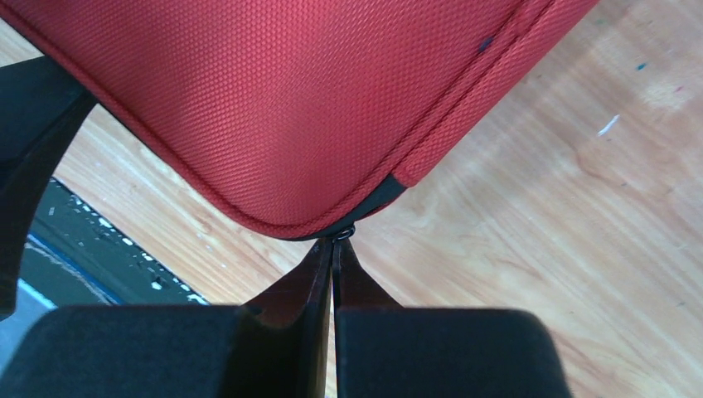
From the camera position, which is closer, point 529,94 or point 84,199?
point 529,94

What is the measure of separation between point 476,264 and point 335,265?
14.0 cm

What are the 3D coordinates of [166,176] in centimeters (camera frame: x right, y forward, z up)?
(-12.9, 25.1, 1.5)

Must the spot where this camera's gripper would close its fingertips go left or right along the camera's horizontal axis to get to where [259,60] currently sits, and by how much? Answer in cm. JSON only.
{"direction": "left", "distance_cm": 2.2}

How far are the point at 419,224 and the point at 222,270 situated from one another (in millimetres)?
151

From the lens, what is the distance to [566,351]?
225 millimetres

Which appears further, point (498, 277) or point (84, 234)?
point (84, 234)

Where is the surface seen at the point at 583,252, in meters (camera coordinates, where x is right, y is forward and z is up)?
(0.134, 0.202, -0.032)

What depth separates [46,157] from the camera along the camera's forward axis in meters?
0.130

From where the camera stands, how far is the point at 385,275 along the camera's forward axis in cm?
23.6

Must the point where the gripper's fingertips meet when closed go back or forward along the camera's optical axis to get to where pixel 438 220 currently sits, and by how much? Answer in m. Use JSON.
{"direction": "forward", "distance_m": 0.066}

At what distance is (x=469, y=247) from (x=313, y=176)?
13.4 centimetres

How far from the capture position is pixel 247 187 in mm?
124

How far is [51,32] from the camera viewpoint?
12.0cm

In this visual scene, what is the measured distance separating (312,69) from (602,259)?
195 millimetres

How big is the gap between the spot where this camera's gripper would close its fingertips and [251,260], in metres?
0.129

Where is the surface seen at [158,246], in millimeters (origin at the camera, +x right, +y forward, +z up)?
(-147, 274, -38)

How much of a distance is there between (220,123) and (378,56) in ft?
0.181

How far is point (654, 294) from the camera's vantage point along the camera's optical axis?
0.201 metres

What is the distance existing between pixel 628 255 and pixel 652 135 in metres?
0.067

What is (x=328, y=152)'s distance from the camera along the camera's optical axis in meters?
0.118

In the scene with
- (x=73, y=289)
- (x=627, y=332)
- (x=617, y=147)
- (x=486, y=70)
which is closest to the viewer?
(x=486, y=70)

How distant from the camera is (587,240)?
0.654 feet

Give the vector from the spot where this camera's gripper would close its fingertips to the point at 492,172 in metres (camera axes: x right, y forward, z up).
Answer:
(0.087, 0.050, 0.033)

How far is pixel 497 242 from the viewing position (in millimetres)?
211

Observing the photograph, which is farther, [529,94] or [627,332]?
[627,332]

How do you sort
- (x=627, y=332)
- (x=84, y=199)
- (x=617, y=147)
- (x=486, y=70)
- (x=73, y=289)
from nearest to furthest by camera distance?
(x=486, y=70), (x=617, y=147), (x=627, y=332), (x=84, y=199), (x=73, y=289)
